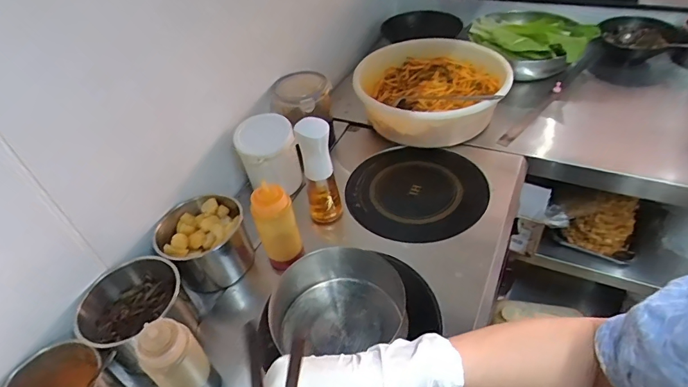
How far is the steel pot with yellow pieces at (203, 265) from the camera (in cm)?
81.8
